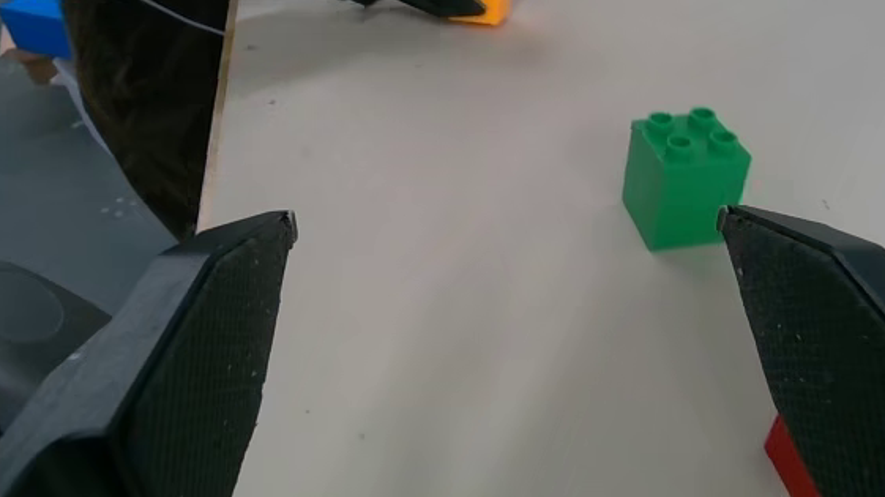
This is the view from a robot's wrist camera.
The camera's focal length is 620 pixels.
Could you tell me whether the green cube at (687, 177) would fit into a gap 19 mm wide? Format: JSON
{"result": false}

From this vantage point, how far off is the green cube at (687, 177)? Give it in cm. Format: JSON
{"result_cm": 21.5}

